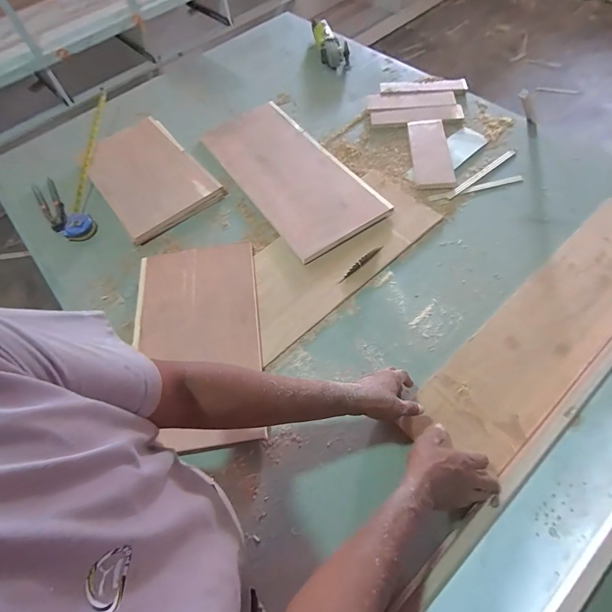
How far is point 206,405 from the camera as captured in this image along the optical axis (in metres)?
0.411

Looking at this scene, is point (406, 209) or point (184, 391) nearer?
point (184, 391)

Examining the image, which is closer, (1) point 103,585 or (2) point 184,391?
(1) point 103,585

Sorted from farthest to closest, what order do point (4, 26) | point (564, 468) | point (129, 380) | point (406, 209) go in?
point (4, 26) > point (406, 209) > point (564, 468) > point (129, 380)

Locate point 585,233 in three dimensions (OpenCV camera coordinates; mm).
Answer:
(620, -160, 783)

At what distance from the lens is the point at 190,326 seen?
2.425ft

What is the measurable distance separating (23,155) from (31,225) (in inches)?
12.61

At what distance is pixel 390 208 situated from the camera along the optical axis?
32.81 inches

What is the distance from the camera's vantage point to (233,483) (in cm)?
59.6

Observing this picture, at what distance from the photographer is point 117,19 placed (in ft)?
6.386

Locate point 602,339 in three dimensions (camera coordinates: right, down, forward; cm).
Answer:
(55.1, 6.2, 65.5)

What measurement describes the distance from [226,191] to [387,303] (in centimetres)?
54.0

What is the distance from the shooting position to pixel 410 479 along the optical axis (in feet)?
1.503

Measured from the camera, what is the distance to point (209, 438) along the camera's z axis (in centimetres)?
61.3

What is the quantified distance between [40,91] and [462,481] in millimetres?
2747

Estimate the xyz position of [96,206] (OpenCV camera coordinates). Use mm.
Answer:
(-584, -279, 985)

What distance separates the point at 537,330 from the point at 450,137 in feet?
1.975

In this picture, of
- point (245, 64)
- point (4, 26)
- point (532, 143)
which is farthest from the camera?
point (4, 26)

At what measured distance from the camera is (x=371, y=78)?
117.5 centimetres

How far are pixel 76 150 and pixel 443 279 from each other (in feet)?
3.809

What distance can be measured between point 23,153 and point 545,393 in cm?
163.1

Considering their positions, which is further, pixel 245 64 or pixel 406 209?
pixel 245 64

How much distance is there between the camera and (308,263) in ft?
2.616
